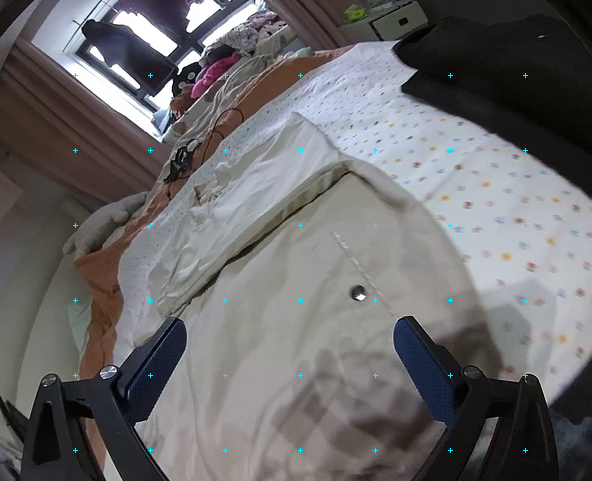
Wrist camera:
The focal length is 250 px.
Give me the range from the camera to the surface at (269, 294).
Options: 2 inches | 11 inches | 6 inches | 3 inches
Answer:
11 inches
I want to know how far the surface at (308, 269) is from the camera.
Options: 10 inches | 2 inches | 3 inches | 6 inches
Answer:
10 inches
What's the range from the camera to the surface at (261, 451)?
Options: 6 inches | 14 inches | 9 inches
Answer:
6 inches
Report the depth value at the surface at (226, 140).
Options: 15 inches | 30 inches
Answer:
30 inches
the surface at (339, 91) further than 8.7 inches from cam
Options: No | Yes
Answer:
Yes
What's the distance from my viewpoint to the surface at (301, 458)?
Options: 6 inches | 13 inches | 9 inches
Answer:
6 inches
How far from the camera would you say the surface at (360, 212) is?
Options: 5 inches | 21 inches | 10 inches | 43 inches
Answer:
10 inches
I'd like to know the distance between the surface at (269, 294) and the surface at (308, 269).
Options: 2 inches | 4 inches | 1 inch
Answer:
2 inches
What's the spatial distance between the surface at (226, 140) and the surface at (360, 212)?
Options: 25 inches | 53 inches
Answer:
25 inches
